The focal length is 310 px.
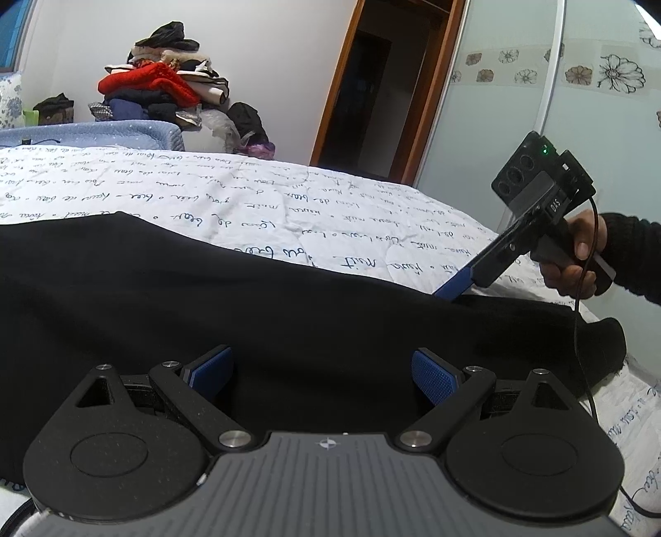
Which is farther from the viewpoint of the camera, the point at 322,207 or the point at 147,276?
the point at 322,207

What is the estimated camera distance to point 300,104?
226.5 cm

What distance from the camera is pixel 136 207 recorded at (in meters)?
0.29

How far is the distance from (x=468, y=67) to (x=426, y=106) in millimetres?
339

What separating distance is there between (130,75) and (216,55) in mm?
849

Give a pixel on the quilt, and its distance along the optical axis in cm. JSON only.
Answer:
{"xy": [206, 193], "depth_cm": 37.5}

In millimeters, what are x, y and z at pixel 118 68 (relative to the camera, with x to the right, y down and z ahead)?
(-1487, -1505, 1435)

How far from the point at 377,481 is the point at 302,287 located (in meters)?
0.18

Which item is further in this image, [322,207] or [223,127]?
[223,127]

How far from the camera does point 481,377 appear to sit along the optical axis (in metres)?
0.09

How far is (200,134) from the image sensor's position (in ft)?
5.68

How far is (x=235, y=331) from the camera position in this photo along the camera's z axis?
6.71 inches

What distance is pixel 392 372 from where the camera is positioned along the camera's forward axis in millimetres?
162

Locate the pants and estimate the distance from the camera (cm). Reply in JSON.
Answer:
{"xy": [247, 313], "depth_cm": 18.9}

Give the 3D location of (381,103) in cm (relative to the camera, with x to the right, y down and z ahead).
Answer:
(70.7, -225.7, 346.6)

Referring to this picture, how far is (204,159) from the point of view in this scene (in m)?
0.56

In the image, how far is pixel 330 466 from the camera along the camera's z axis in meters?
0.06

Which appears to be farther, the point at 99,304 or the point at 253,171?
the point at 253,171

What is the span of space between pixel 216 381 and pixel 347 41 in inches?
110.34
